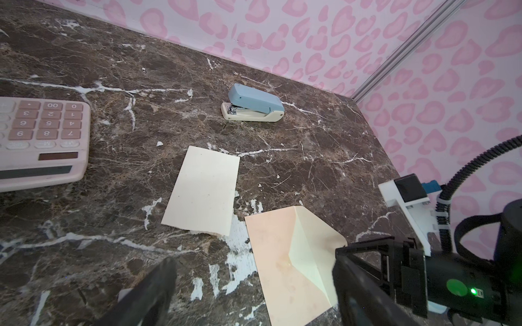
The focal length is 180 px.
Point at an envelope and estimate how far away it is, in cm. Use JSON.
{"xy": [294, 242], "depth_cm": 32.5}
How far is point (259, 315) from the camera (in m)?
0.248
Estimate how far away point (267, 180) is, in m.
0.368
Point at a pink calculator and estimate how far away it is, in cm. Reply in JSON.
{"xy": [44, 127], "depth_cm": 22.9}
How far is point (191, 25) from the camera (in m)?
0.464
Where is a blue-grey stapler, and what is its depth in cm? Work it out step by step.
Position in the image: (252, 105)
Opposite edges: (252, 120), (254, 88)
Span in the image = sqrt((254 - 252)**2 + (120 - 88)**2) = 32 px
True span ~ 6.7 cm
Distance = focal length * true span / span in the image = 180 * 6.7 / 32 = 37.7 cm
